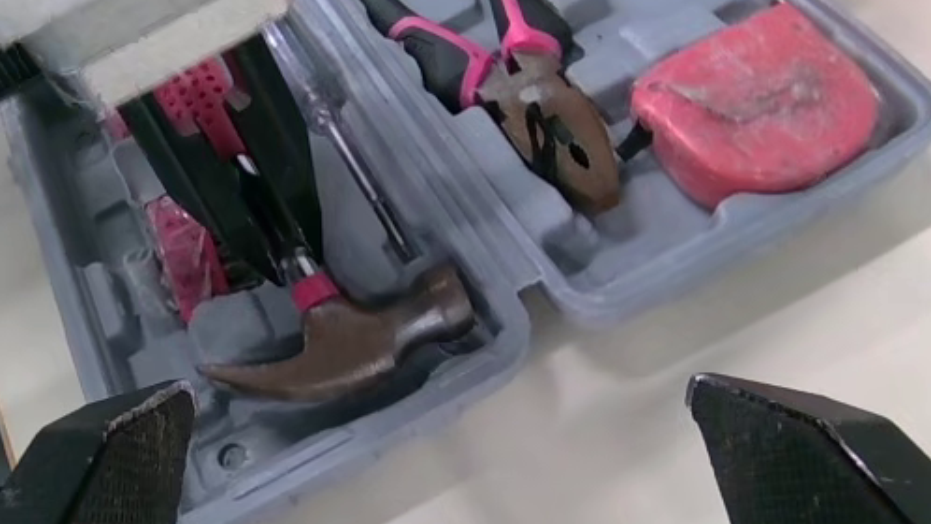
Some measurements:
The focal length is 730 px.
Find the true width of the red tape measure. Answer in m. 0.060
Which is closer to the camera if you compare the pink-handled pliers and the grey tool case? grey tool case
